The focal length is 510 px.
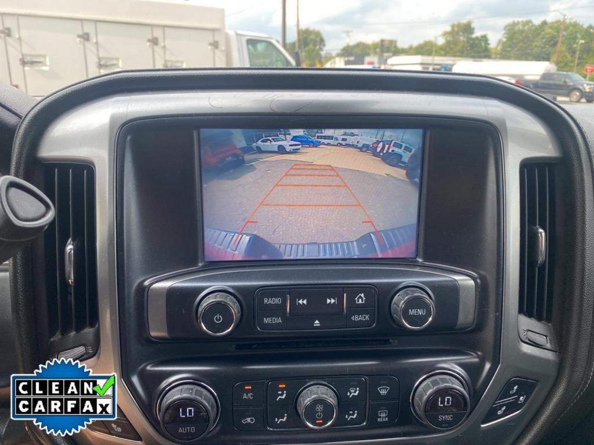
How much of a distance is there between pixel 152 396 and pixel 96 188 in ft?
2.26

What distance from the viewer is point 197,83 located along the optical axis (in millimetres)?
1558

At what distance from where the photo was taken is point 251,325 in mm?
1635

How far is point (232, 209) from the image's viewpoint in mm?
1647

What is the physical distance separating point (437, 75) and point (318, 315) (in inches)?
33.8

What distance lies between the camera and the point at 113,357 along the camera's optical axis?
158 centimetres

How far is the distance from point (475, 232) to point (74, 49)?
7.35m

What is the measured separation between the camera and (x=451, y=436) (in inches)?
69.0

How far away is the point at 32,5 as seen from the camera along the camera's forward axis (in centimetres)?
707

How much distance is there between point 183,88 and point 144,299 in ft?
2.20

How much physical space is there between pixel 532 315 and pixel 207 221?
1.17 meters

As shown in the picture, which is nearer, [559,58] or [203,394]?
[203,394]

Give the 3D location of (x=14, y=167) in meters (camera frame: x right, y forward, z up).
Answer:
(-0.85, 1.52, 0.17)

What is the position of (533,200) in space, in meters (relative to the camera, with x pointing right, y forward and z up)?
(0.79, 1.70, 0.07)

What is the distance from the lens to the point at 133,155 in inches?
61.1

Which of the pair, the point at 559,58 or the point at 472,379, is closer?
the point at 472,379

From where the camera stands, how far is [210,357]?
1.68 metres

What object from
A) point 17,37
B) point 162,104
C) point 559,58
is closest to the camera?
point 162,104

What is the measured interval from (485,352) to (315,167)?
2.84 ft

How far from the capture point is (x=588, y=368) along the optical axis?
1.71 m

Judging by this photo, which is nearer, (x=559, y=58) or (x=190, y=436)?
(x=190, y=436)

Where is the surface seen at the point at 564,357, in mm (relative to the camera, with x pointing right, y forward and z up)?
(910, 1723, -459)

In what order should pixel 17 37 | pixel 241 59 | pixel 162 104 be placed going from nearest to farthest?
1. pixel 162 104
2. pixel 17 37
3. pixel 241 59
